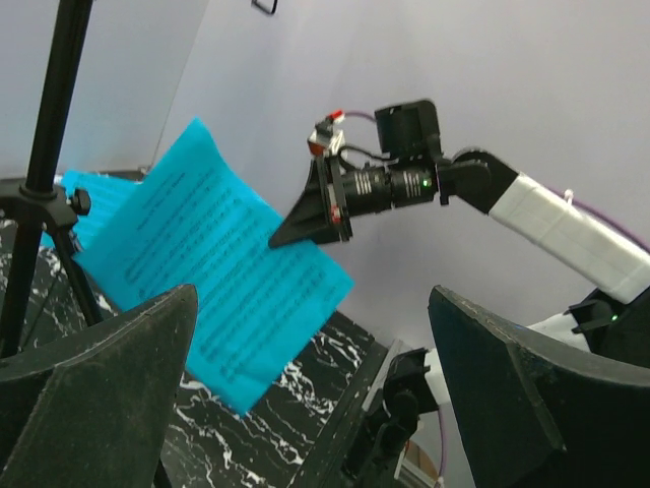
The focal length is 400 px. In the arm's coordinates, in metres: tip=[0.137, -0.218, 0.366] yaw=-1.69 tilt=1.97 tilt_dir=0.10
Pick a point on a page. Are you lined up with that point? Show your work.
Page: at (218, 260)
Where the gripper would land, going straight down: below the picture
Error right in the picture ≈ -0.042 m
Error up in the picture ≈ 0.277 m
Picture right, in the arm's axes = (cos(yaw), sin(yaw)) = (cos(-1.69), sin(-1.69)) = (-0.119, -0.993)
Picture up, in the arm's axes = (-sin(yaw), cos(yaw)) = (0.993, -0.119)
Move = error right × picture right + error up × picture up = -0.042 × (-0.119, -0.993) + 0.277 × (0.993, -0.119) = (0.280, 0.009) m
Goal = tip + move = (0.137, -0.218) + (0.280, 0.009) = (0.417, -0.209) m
Distance to move = √(0.280² + 0.009²) = 0.280 m
Lined up (within 0.02 m)? 0.280 ≥ 0.02, so no
